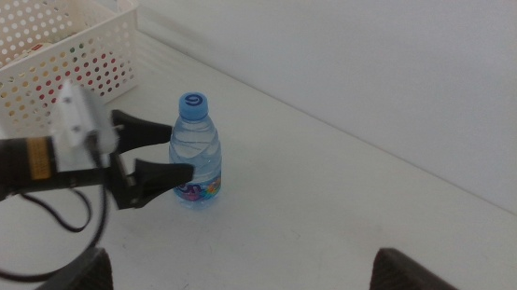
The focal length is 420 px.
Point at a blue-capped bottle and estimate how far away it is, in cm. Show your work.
Pixel: (194, 148)
Edge pixels: (169, 150), (220, 150)
Size in pixels = 220 - 169 = 51 px
Actual size: about 6.1 cm
Distance from the camera = focal length * actual size / size in pixels = 420 * 6.1 / 51 = 50.2 cm
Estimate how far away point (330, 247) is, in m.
0.526
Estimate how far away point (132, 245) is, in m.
0.519
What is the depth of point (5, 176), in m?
0.379
